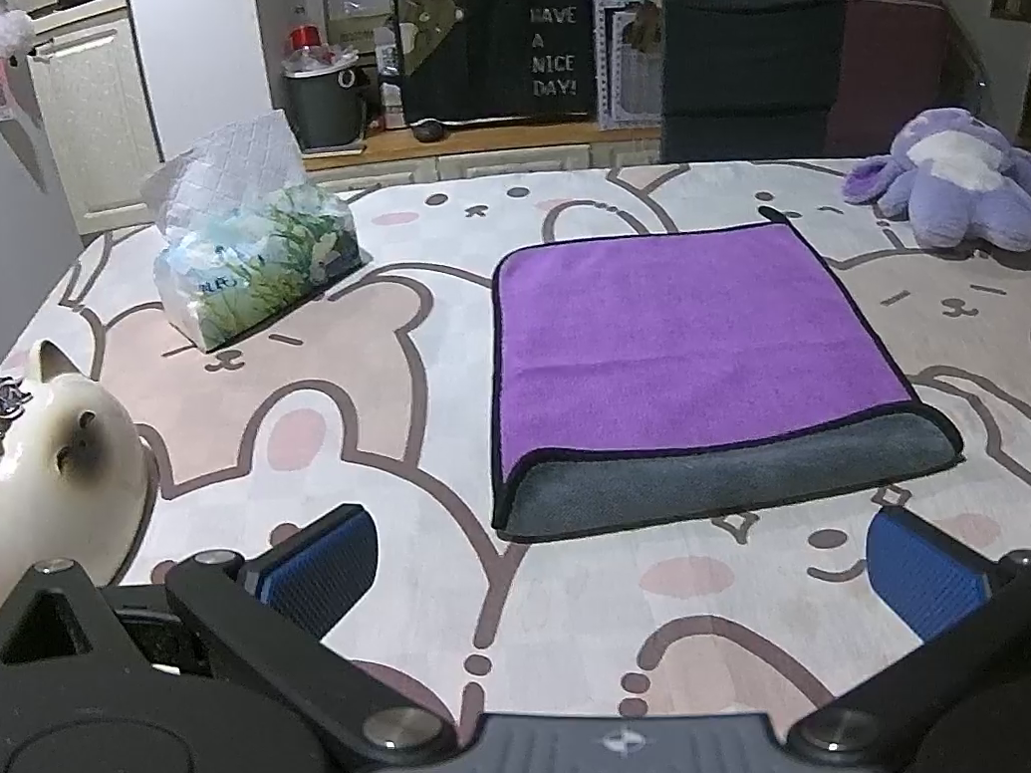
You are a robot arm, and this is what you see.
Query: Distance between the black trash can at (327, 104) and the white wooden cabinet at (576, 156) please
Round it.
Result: It's about 33 in.
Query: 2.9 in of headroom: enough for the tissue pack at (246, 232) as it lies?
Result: No
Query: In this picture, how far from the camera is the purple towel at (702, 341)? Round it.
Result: I'd say 22 in.
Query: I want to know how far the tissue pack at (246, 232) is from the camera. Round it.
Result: It's roughly 22 in from the lens.
